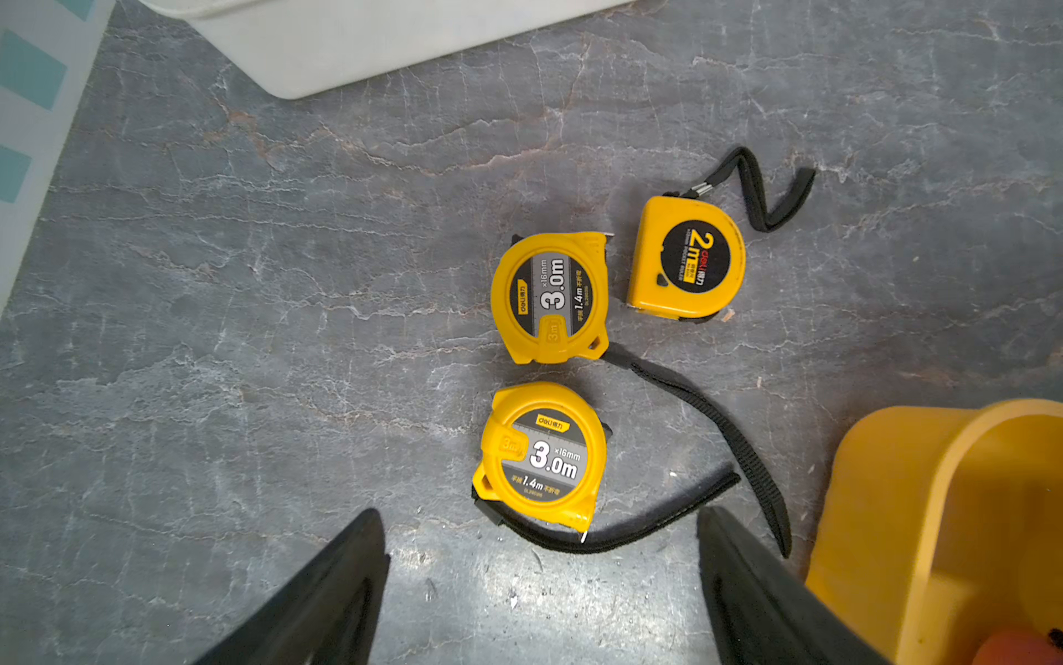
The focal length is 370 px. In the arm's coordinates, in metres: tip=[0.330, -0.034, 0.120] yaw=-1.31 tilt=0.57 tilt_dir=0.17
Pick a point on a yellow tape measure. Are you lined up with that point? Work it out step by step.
Yellow tape measure: at (540, 469)
Going straight down, the gripper lands at: (528, 457)
Gap right in the picture ≈ 0.006 m
Gap up in the picture ≈ -0.006 m
Picture right, in the arm's axes = (cos(yaw), sin(yaw)) = (cos(-1.31), sin(-1.31)) = (0.258, -0.966)
Picture up, in the arm's axes = (-sin(yaw), cos(yaw)) = (0.966, 0.258)
Move = gap right * picture right + gap up * picture up = 0.006 * (0.258, -0.966) + (-0.006) * (0.966, 0.258) = (-0.004, -0.007) m
New position = tip + move = (0.330, -0.034) + (-0.004, -0.007) = (0.326, -0.041) m
Distance to move = sqrt((-0.004)^2 + (-0.007)^2) = 0.008 m
Lined up (within 0.02 m)? 0.008 < 0.02, so yes
